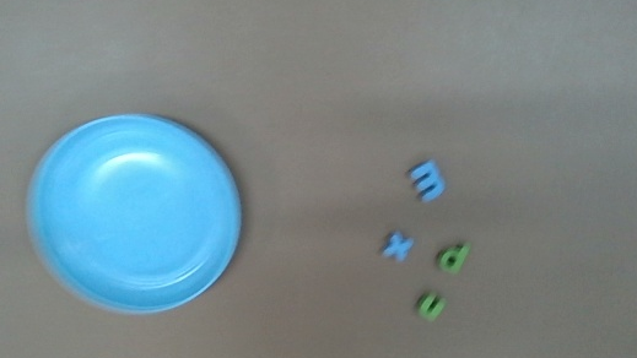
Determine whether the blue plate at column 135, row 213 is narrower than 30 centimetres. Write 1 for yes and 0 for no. 1
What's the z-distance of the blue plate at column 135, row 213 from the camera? 48.3 centimetres
